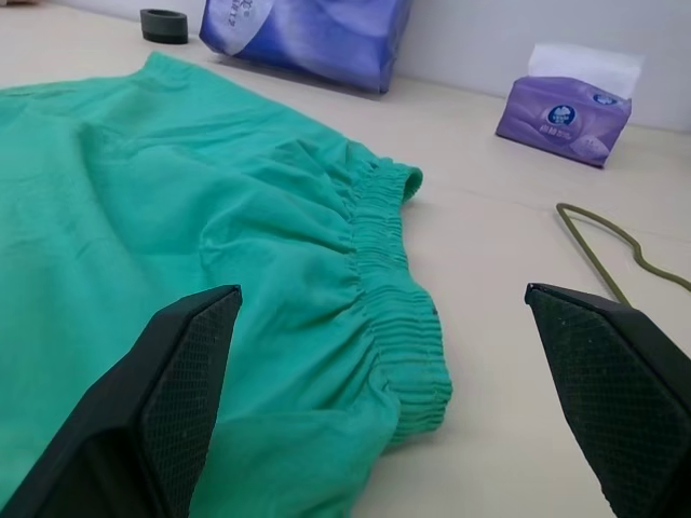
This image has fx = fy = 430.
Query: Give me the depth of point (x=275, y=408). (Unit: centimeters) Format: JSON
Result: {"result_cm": 13.2}
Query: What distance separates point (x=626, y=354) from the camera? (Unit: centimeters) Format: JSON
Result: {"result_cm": 6.8}
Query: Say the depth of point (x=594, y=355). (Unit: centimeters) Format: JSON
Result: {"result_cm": 7.7}
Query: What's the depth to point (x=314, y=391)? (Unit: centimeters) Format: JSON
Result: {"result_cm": 14.0}
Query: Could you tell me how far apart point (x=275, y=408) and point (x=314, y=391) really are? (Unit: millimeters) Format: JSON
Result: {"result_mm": 14}
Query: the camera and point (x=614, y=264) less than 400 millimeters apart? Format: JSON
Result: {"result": true}
